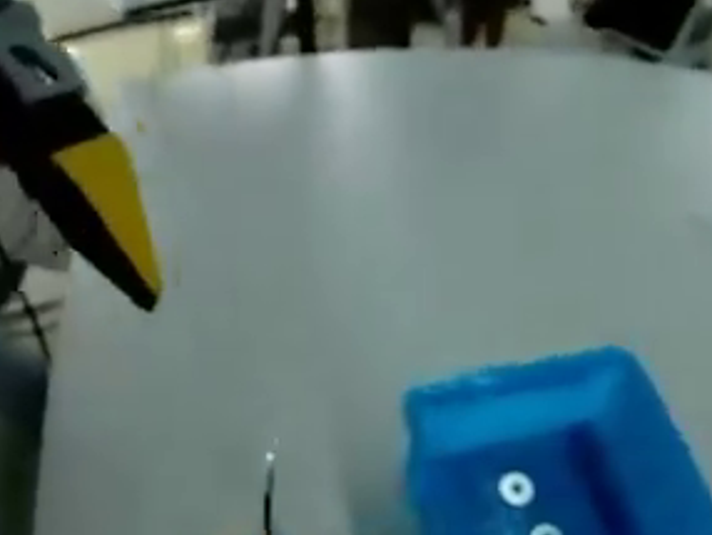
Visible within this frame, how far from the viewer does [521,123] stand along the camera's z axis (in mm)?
559

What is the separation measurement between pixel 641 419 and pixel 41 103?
27.0cm

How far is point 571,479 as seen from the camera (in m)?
0.24

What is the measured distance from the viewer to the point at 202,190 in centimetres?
42.9

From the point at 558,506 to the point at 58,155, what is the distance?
254 mm

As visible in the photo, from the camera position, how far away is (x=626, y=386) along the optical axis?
0.768 ft

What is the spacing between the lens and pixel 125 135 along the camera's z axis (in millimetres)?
514

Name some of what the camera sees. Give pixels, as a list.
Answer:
- tweezers [267,508]

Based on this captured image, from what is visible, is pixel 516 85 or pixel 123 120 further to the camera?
pixel 516 85

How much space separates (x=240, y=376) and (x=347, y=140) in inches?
11.59

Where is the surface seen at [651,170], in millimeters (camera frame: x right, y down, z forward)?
(323, -105, 501)

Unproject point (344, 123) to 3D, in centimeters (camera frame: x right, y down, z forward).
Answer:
(-0.9, -14.9, 53.4)

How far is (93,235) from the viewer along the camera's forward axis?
0.12m

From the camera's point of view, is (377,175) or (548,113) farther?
(548,113)

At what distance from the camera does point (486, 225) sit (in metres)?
0.40

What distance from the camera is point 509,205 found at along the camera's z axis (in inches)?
16.89

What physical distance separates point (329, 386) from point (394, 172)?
23.6 centimetres

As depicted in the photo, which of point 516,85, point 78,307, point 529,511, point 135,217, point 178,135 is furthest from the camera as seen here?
point 516,85
